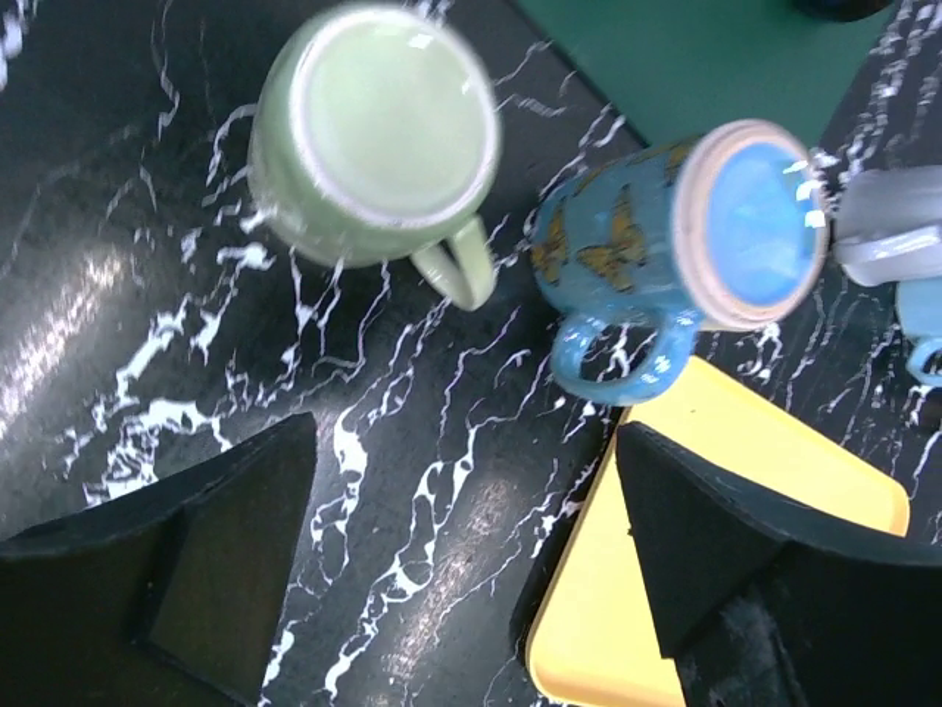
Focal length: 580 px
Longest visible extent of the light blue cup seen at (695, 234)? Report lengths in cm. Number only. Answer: 12.8
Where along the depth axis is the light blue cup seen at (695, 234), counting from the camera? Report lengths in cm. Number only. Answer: 21.4
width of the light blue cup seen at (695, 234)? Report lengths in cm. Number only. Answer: 8.0
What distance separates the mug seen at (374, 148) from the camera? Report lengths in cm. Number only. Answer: 18.6
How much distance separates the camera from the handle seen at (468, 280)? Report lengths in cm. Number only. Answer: 23.9
